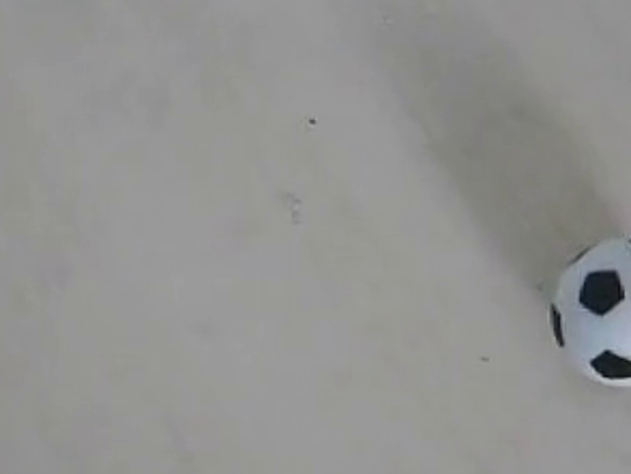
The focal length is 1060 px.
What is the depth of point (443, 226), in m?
0.277
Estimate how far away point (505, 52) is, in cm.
28.1
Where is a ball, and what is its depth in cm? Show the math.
Pixel: (627, 303)
Endpoints: (627, 239), (627, 384)
Size in the image = 384 - 239 = 145 px
True size: about 3.3 cm
Depth = focal length * true size / size in the image = 1060 * 3.3 / 145 = 24.1 cm
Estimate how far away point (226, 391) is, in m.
0.278
